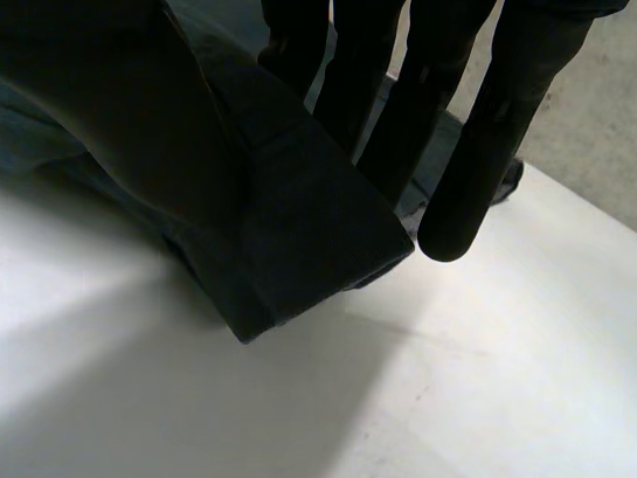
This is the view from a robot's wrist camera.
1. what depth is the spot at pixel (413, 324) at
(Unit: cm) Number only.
20.0
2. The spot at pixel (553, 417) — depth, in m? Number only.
0.193
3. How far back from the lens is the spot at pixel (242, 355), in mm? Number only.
144
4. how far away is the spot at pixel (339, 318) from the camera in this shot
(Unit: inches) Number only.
7.2
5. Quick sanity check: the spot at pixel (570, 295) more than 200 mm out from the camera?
yes
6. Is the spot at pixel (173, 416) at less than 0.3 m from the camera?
yes
